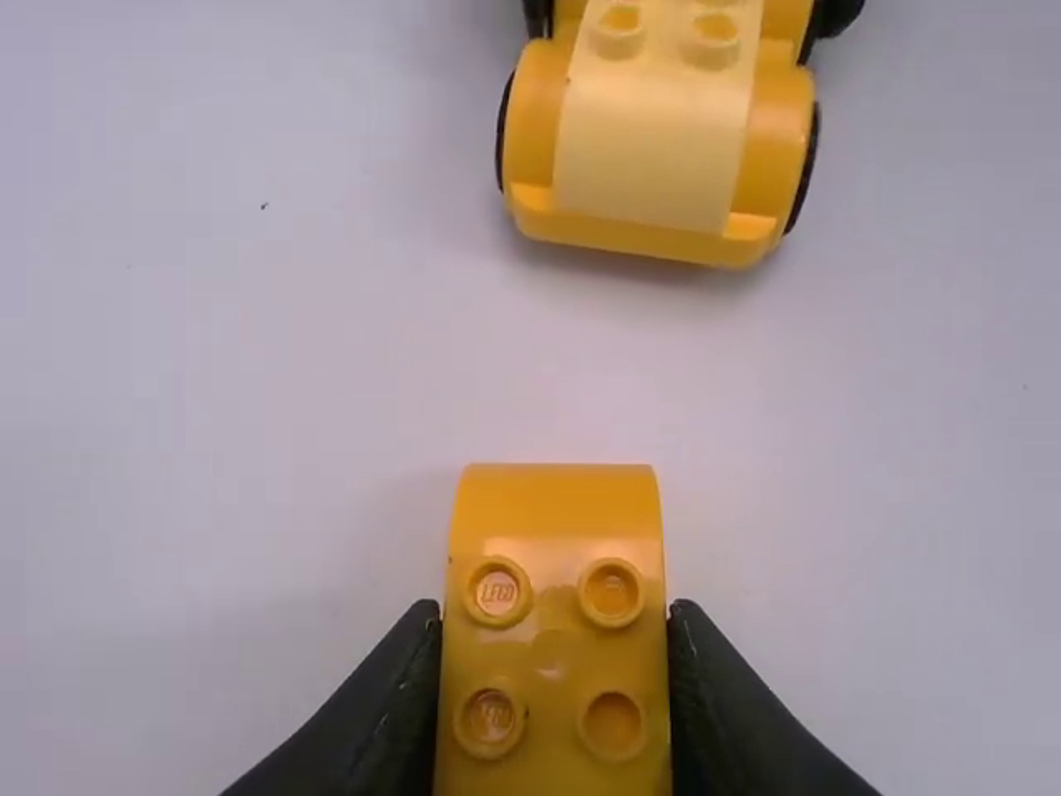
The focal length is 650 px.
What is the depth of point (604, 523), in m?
0.094
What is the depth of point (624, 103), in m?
0.111
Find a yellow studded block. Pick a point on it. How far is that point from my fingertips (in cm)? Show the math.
Where the fingertips would meet: pixel (548, 639), depth: about 9.5 cm
Yellow studded block: pixel (554, 626), depth: about 8.9 cm
Forward = object depth - fingertip depth = 8.9 - 9.5 = -0.6 cm
Right of the fingertips: about 0.1 cm
Down from the fingertips: about -0.4 cm
Straight-line distance = sqrt(forward^2 + right^2 + down^2) = sqrt((-0.6)^2 + 0.1^2 + (-0.4)^2) = 0.7 cm
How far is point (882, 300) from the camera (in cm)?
13.6
